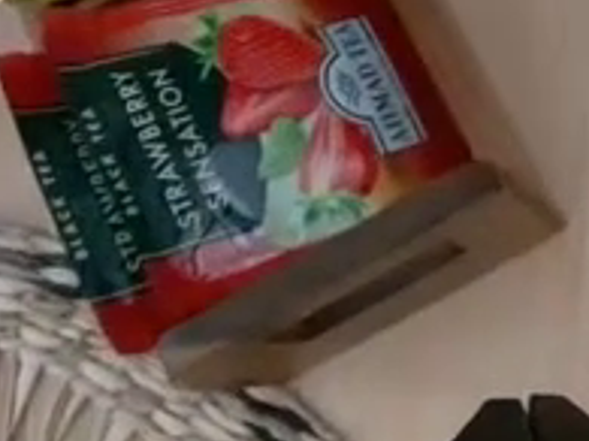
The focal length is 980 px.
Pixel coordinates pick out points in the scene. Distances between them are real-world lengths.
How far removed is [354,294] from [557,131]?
0.217 ft

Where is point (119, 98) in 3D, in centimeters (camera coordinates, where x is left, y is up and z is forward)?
(3.3, 2.3, 19.8)

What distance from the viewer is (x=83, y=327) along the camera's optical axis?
252 mm

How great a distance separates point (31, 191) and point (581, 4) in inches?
5.85

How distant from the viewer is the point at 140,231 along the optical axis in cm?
18.9

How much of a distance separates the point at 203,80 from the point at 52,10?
0.034 meters

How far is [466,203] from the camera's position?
165 mm

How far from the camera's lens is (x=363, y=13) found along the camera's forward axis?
212 millimetres

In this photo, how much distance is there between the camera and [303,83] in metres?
0.202

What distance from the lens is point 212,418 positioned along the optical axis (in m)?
0.233

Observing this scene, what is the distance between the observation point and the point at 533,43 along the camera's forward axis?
22.4cm

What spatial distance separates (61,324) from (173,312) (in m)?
0.081

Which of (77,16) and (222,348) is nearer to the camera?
(222,348)

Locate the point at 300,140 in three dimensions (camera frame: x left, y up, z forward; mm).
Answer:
(-2, 16, 196)

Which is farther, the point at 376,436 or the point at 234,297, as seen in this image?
the point at 376,436

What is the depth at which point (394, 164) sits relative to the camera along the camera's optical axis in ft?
0.645

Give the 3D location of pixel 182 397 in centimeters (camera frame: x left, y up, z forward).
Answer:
(2.6, -4.2, 23.7)

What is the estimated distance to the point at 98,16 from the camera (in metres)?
0.205

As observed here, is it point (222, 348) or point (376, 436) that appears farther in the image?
point (376, 436)

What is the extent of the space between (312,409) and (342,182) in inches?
2.51

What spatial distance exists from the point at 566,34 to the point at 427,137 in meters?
0.049
